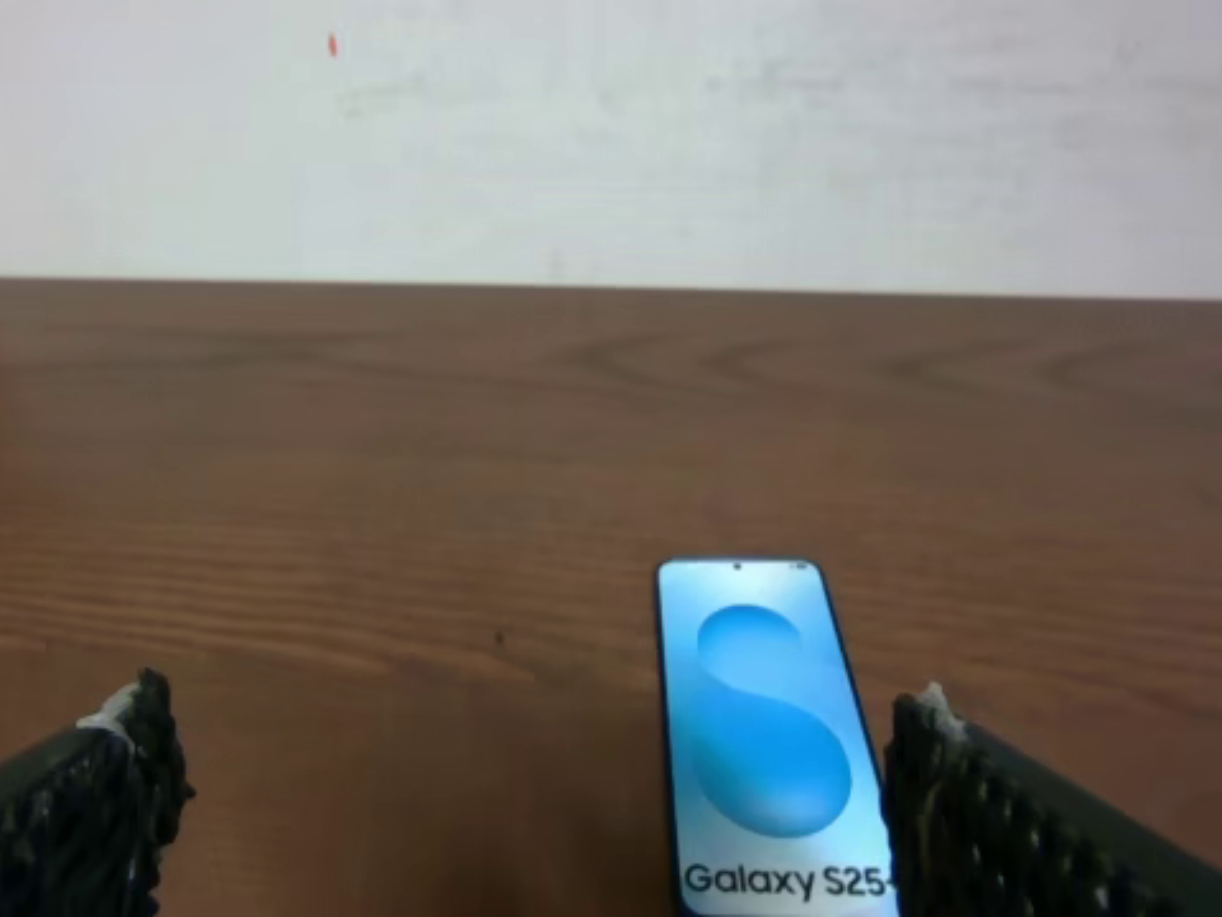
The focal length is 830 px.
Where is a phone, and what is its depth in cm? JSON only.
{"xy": [780, 844], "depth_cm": 27.3}
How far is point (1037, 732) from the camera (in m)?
0.31
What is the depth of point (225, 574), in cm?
38.9
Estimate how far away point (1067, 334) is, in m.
0.54
